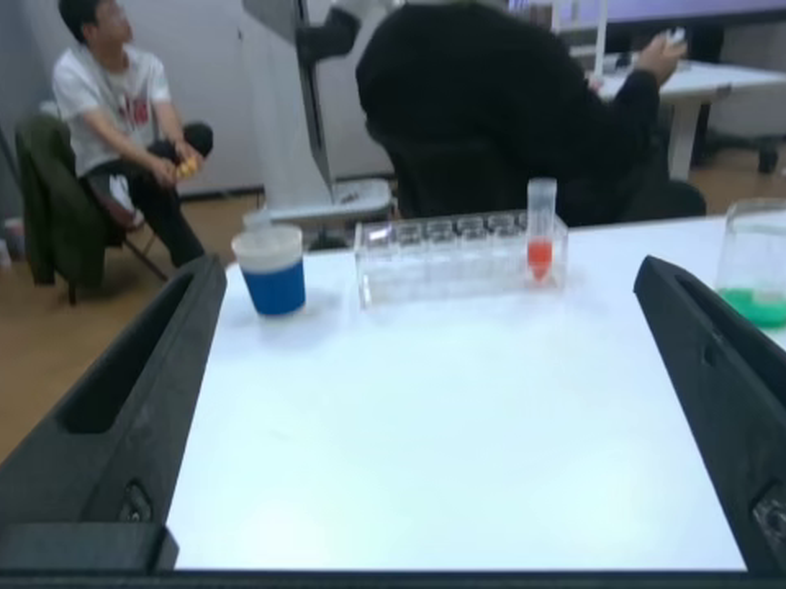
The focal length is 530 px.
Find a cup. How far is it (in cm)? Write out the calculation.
Position in the image: (269, 246)
Endpoints: (266, 227), (272, 317)
Apparent span = sqrt((272 - 266)**2 + (317 - 227)**2) = 90 px
True span ~ 10.7 cm
Depth = focal length * true span / apparent span = 530 * 10.7 / 90 = 63.0 cm
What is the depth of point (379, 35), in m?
1.133
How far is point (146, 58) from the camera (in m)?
2.187
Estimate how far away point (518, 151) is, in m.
1.030
